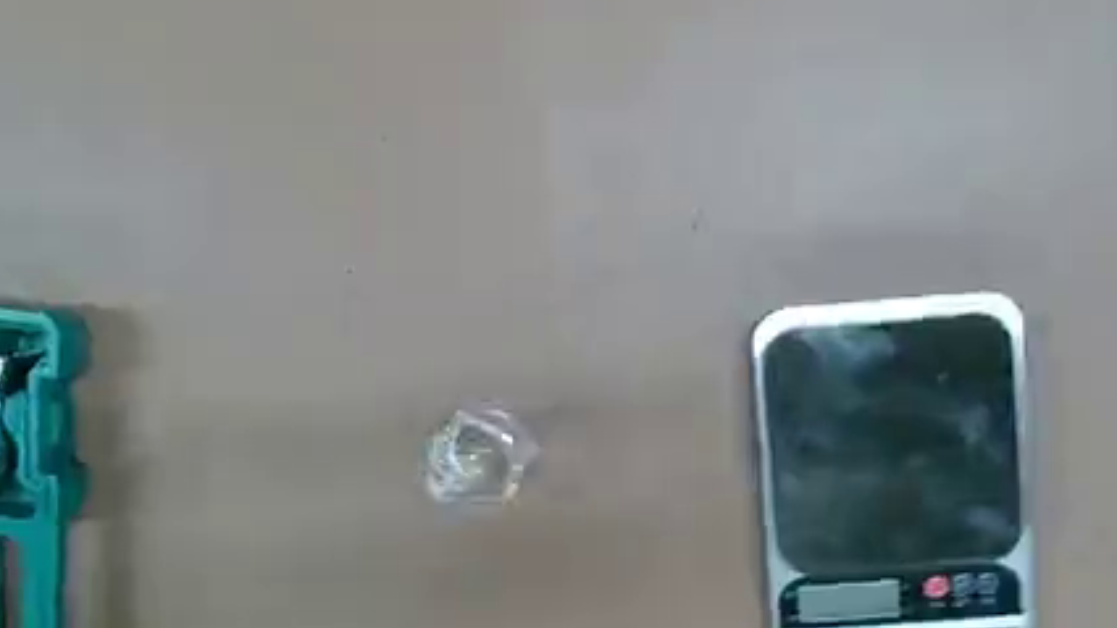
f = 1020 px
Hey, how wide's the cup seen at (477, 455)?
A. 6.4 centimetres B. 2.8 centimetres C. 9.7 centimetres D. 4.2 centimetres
A
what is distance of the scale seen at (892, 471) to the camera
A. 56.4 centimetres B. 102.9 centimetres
A
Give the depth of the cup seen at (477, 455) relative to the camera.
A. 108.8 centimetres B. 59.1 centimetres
B
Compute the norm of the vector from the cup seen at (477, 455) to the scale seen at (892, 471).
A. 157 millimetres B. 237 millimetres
B
